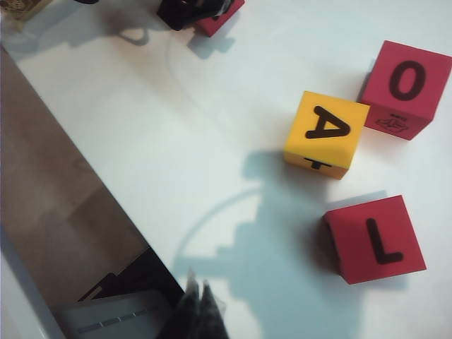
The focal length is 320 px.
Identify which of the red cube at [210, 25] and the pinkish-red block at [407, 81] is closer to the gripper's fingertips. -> the pinkish-red block
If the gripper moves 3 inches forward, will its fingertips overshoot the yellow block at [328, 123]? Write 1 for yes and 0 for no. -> 0
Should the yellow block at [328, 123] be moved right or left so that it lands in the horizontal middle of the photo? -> left
